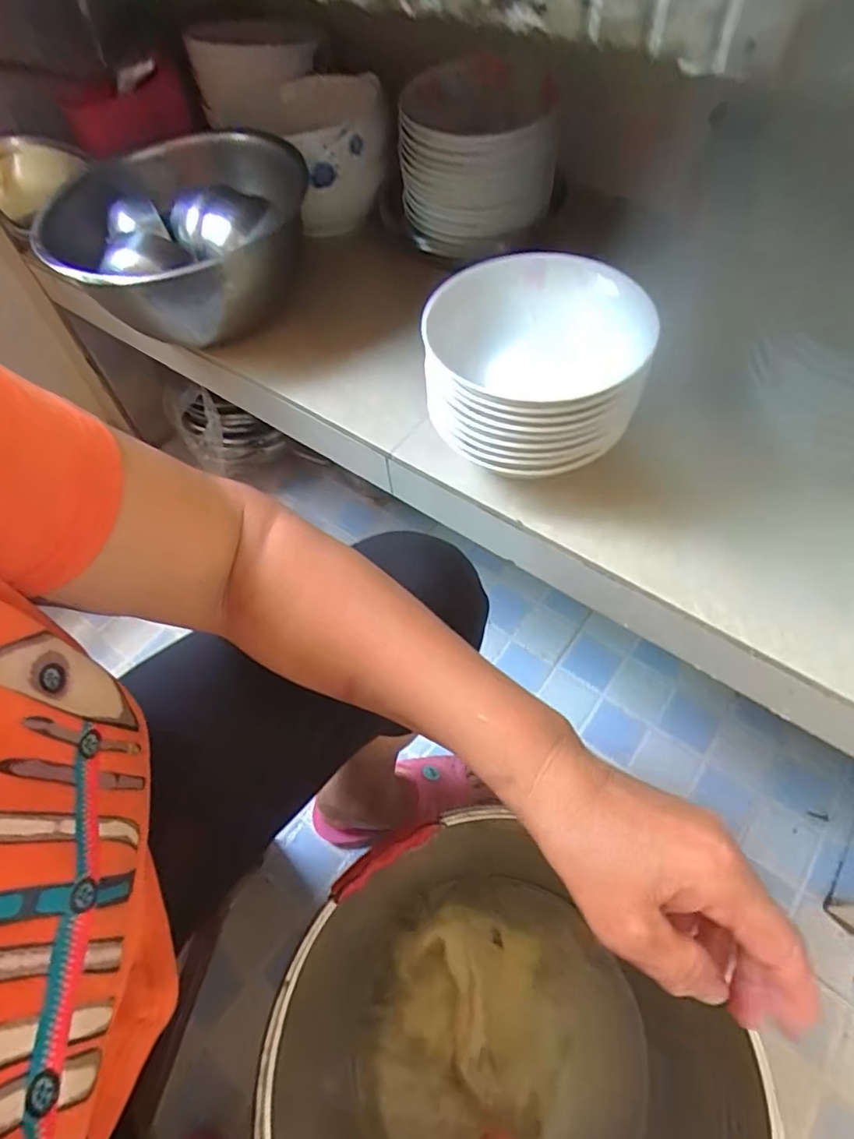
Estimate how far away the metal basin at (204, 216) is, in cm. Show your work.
Edge pixels: (29, 239), (299, 239)
Physical size ~ 29.9 cm
Size in pixels = 299 - 29 = 270 px
Focal length ~ 580 px
Distance = focal length * physical size / size in pixels = 580 * 29.9 / 270 = 64.2 cm
